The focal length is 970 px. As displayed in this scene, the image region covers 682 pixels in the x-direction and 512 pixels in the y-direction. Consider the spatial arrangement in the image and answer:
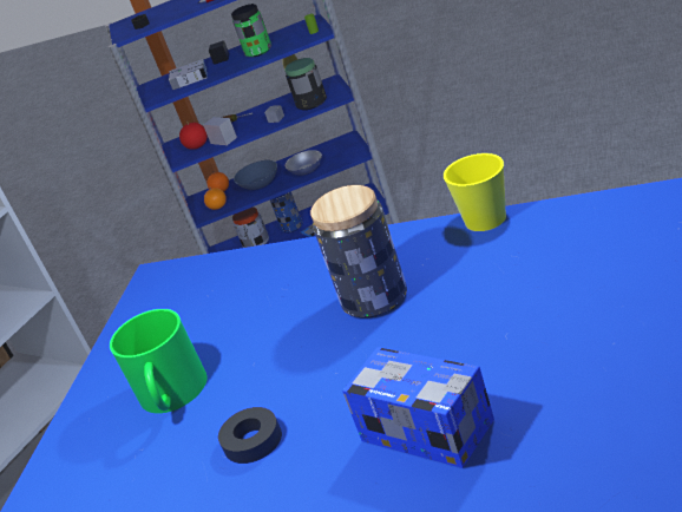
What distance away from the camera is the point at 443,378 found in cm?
93.6

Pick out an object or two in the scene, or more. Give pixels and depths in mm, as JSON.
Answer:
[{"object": "box", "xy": [420, 405], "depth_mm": 913}, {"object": "cup", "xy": [480, 196], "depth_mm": 1224}, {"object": "jar", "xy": [359, 251], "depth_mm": 1119}]

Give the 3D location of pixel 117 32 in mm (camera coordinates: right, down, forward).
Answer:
(-549, -549, 2384)

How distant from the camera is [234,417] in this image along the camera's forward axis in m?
1.063

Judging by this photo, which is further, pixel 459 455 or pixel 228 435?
pixel 228 435

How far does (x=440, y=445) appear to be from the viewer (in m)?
0.927

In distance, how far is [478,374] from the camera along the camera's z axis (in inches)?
36.84

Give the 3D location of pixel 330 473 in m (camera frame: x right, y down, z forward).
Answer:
(-0.010, 0.220, 0.975)

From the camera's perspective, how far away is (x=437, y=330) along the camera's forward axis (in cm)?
111.8

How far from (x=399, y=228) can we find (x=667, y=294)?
389 millimetres

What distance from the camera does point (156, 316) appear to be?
1166 millimetres

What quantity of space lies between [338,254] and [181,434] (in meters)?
0.274

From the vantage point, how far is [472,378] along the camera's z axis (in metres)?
0.927

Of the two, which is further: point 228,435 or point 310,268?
point 310,268

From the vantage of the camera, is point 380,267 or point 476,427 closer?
point 476,427

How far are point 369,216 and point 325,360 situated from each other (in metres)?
0.176

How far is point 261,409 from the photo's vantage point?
3.476 ft

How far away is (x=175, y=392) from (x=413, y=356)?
0.311 metres
